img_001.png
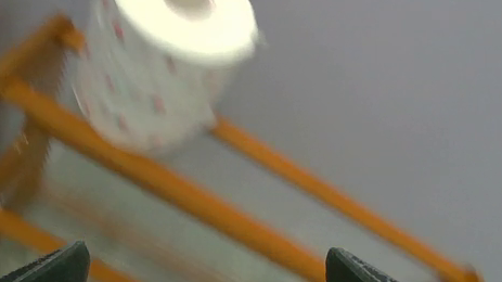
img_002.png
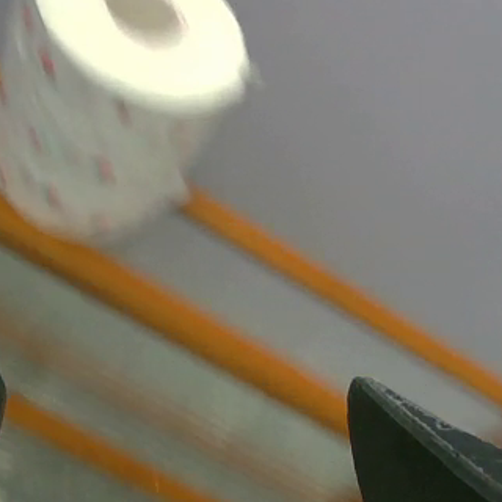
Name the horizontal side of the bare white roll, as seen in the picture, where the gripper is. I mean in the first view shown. right
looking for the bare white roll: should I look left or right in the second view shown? left
